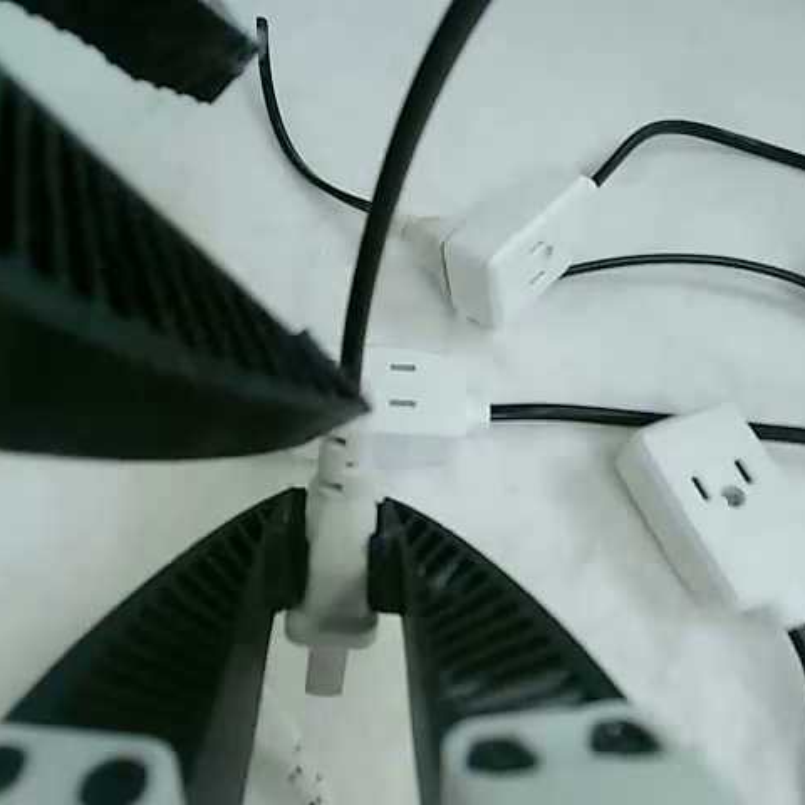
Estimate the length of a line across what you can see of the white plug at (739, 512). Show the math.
Physical size ~ 3.3 cm
Endpoints: (669, 562), (783, 482)
Size in pixels = sqrt((783 - 669)**2 + (562 - 482)**2) = 139 px
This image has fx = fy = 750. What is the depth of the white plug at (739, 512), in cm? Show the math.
Distance from the camera = focal length * physical size / size in pixels = 750 * 3.3 / 139 = 17.8 cm
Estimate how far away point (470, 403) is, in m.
0.219
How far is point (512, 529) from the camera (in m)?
0.200
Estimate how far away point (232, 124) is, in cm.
28.7
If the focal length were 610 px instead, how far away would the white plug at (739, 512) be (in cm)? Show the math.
Distance from the camera = focal length * physical size / size in pixels = 610 * 3.3 / 139 = 14.5 cm
